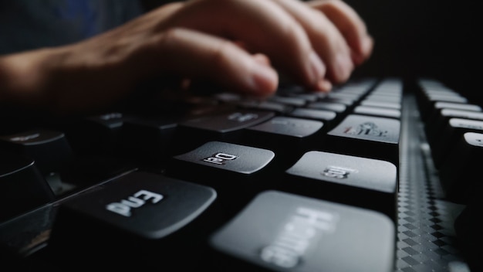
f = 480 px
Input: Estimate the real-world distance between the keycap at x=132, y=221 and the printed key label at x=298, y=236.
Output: 0.6 in
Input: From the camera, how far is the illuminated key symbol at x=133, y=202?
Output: 1.8 in
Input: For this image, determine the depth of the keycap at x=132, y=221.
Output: 1.7 in
